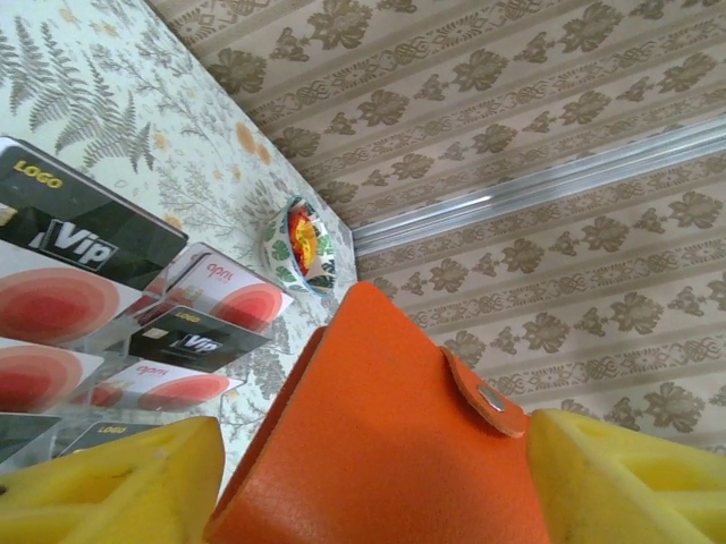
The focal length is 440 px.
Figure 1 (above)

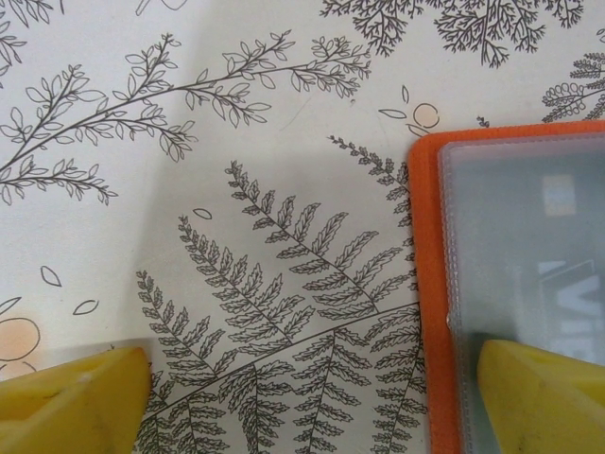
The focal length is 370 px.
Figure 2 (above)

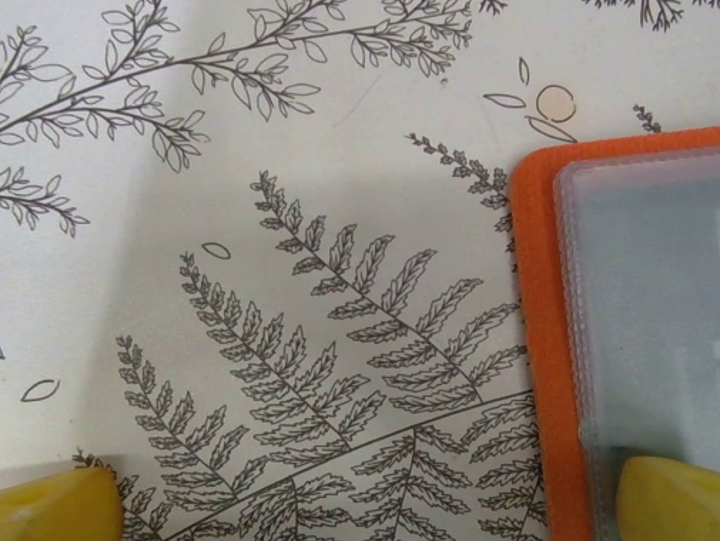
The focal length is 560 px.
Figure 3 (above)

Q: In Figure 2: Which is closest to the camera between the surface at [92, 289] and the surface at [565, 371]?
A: The surface at [565, 371]
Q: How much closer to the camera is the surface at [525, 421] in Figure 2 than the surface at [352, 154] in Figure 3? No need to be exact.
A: 1 in
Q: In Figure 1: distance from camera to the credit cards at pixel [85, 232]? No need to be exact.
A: Around 7 in
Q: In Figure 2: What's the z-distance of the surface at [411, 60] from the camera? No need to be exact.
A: Around 4 in
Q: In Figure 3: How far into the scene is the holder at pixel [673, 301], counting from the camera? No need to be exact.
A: Around 4 in
